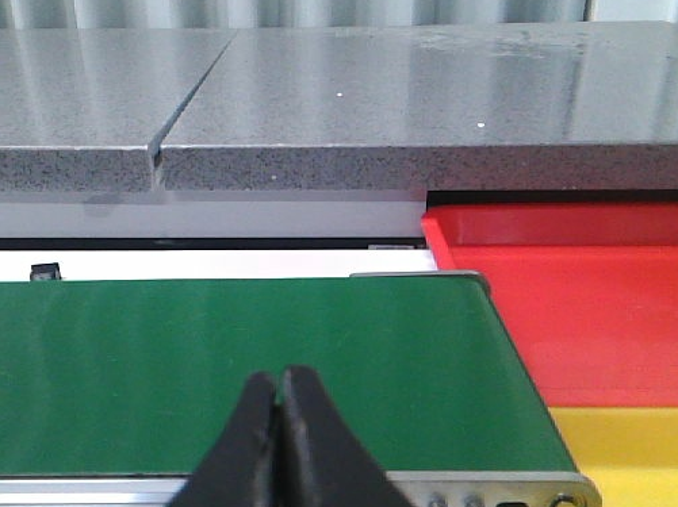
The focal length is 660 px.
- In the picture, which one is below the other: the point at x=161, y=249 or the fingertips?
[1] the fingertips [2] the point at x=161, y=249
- [1] the fingertips
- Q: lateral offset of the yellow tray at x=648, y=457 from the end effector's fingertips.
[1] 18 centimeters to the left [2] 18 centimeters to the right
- [2] 18 centimeters to the right
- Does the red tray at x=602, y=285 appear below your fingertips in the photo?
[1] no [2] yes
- [1] no
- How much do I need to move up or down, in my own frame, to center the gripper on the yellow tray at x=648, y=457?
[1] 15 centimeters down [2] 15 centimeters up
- [1] 15 centimeters down
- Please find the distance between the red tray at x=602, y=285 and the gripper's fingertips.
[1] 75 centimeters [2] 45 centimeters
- [2] 45 centimeters
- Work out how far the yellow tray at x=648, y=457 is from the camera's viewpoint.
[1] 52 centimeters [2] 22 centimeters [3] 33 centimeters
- [3] 33 centimeters
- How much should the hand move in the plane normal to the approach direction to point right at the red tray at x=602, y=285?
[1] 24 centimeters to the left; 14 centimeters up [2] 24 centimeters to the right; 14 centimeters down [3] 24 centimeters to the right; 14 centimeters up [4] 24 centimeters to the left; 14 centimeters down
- [2] 24 centimeters to the right; 14 centimeters down
